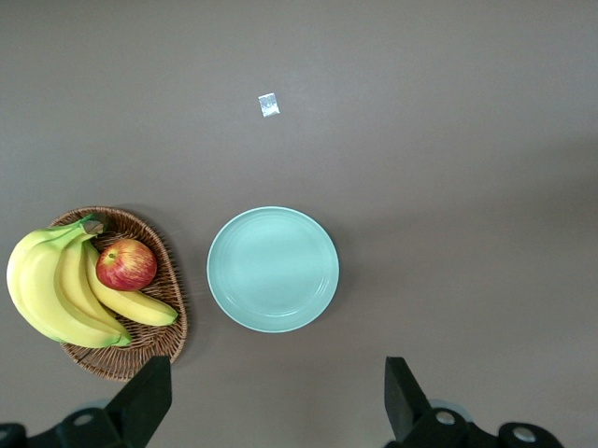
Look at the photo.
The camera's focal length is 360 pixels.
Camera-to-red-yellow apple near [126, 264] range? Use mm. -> approximately 487 millimetres
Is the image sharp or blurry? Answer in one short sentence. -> The image is fairly sharp.
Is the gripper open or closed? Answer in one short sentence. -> The gripper is open.
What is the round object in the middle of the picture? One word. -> Plate
